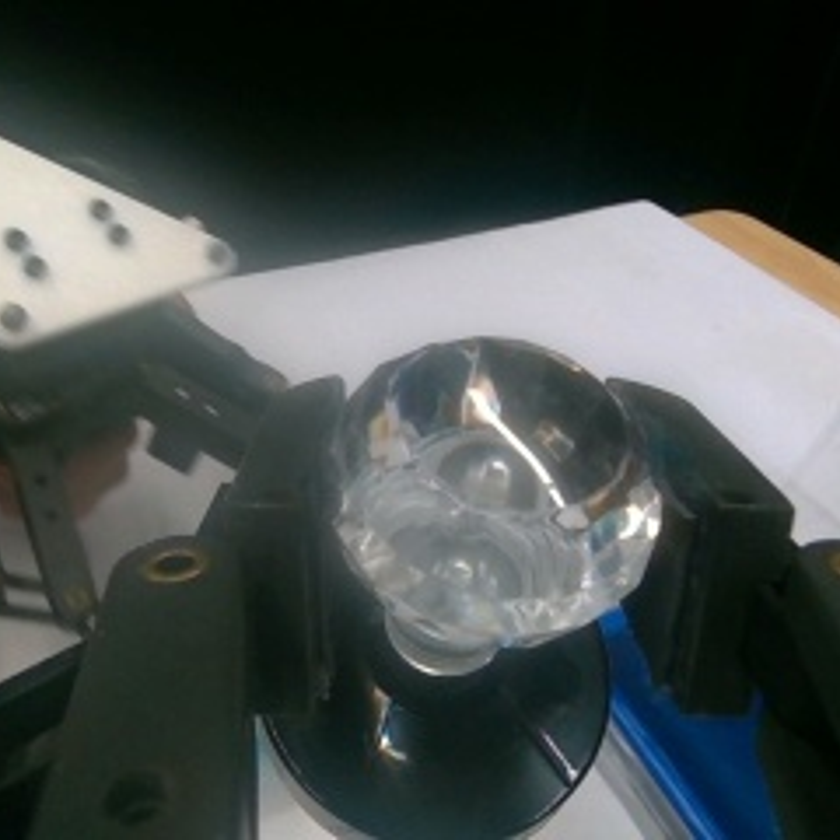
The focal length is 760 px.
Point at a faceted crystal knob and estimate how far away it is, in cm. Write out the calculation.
Pixel: (498, 516)
Endpoints: (348, 549), (633, 433)
Span in the image = sqrt((633 - 348)^2 + (549 - 433)^2) = 308 px
True span ≈ 3.4 cm
Depth = focal length * true span / span in the image = 760 * 3.4 / 308 = 8.4 cm
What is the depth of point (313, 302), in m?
0.47
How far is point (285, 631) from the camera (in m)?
0.08
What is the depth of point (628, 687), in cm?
25.5
